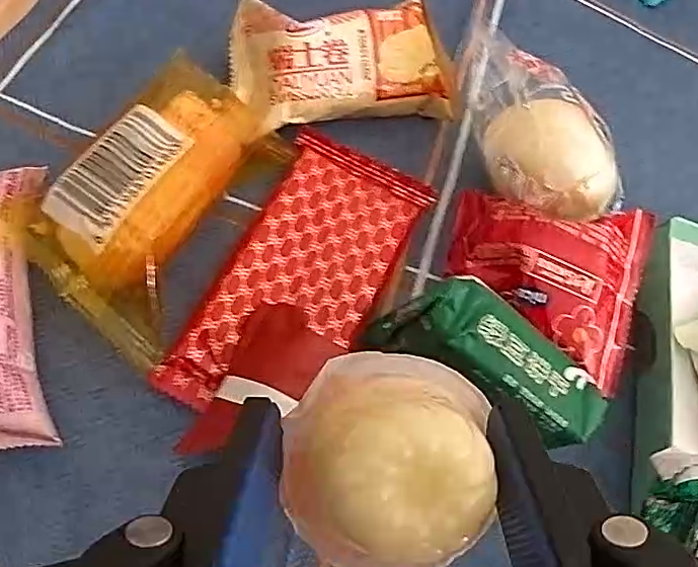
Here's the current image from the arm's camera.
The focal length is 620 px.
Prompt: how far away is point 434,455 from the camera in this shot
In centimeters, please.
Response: Approximately 9 cm

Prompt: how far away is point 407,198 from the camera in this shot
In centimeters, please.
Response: Approximately 24 cm

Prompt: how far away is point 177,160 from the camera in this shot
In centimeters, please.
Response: Approximately 19 cm

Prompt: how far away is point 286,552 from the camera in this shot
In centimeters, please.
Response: Approximately 19 cm

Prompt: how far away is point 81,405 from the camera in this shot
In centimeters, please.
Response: Approximately 19 cm

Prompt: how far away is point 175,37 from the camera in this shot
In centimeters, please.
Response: Approximately 26 cm

